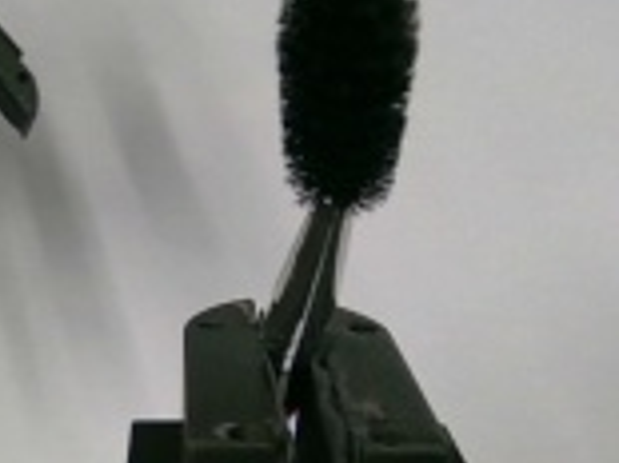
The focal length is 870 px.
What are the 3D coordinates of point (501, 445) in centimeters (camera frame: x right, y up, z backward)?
(5.5, -6.3, -25.8)

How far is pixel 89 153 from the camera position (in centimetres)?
35.6

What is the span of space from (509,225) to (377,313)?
56mm

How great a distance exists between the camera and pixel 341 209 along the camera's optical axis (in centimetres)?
9.2

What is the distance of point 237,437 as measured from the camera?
79 mm

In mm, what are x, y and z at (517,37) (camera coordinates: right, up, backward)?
(80, 76, -366)

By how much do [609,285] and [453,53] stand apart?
0.401 feet

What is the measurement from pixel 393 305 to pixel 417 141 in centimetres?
7.4

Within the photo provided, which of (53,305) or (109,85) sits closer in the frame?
(53,305)

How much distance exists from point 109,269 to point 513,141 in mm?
155

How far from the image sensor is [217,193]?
1.095 feet

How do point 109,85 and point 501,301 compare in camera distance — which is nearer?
point 501,301

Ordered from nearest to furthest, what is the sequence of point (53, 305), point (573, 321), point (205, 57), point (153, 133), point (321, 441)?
point (321, 441), point (573, 321), point (53, 305), point (153, 133), point (205, 57)

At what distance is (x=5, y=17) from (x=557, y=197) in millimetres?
273

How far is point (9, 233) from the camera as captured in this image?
1.097 feet

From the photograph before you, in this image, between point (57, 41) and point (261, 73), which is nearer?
point (261, 73)

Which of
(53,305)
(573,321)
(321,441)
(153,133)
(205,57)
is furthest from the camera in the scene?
(205,57)

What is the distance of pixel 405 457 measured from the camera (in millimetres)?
76

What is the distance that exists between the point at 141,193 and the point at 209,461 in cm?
27.1

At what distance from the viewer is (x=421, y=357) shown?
280 mm

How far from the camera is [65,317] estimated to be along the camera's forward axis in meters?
0.305

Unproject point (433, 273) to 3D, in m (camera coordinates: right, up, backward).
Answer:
(0.040, -0.015, -0.300)

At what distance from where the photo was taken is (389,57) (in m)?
0.085
